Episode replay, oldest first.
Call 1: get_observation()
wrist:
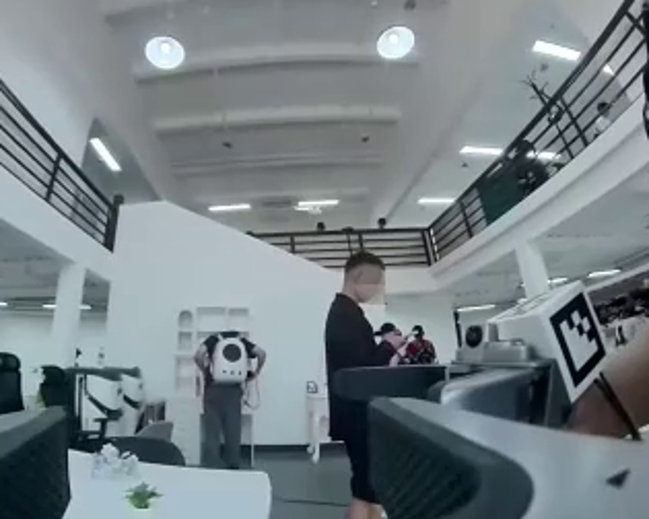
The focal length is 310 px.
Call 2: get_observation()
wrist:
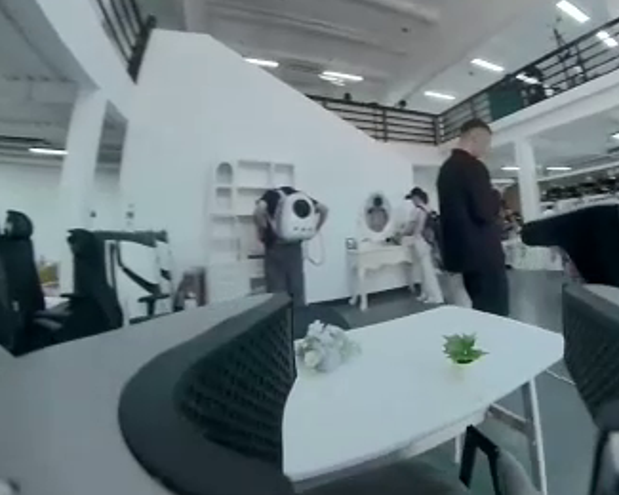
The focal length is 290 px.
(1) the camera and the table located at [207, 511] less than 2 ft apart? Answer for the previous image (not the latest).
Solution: no
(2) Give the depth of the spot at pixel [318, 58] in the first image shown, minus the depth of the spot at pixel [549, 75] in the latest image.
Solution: 6.8 ft
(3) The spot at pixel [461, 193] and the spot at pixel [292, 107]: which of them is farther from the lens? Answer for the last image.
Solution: the spot at pixel [292, 107]
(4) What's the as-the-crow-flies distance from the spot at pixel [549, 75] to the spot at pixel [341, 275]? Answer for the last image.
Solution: 16.5 ft
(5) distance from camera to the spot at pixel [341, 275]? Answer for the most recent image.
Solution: 13.9 ft
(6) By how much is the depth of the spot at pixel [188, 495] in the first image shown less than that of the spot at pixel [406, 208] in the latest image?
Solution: 11.9 ft
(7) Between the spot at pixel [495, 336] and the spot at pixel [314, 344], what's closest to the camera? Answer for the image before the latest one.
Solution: the spot at pixel [495, 336]
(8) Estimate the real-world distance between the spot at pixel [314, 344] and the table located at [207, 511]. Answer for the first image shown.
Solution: 11.8 ft
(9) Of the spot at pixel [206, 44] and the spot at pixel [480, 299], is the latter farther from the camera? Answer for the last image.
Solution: no
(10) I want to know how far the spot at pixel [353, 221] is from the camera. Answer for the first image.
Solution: 33.1 ft
